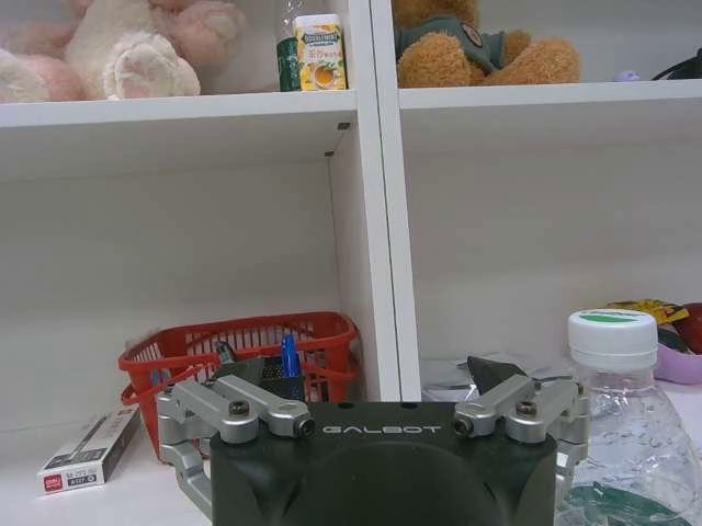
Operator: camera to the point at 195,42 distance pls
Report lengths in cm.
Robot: 44.8 centimetres
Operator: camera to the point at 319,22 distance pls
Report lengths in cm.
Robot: 39.1 centimetres
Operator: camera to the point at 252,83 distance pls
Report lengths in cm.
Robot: 57.8 centimetres
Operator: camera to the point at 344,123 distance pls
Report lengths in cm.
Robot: 41.2 centimetres
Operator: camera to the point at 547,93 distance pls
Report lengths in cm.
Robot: 39.5 centimetres
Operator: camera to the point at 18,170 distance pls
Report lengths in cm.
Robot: 47.8 centimetres
